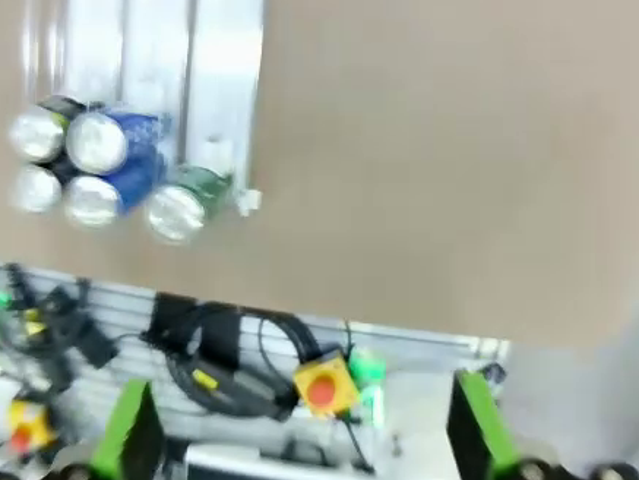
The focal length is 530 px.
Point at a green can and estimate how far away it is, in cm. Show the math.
Position in the image: (180, 207)
Edges: (169, 180), (208, 219)
Size in the image = √((208 - 169)² + (219 - 180)²) = 55 px
True size ≈ 4.4 cm
Distance = focal length × true size / size in the image = 530 × 4.4 / 55 = 42.4 cm
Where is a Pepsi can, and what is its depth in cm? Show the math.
Position in the image: (106, 139)
Edges: (117, 111), (117, 169)
Size in the image = 169 - 111 = 58 px
True size ≈ 4.8 cm
Distance = focal length × true size / size in the image = 530 × 4.8 / 58 = 43.9 cm
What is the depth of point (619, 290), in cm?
57.2
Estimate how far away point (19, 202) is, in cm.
45.5
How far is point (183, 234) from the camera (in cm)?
43.1
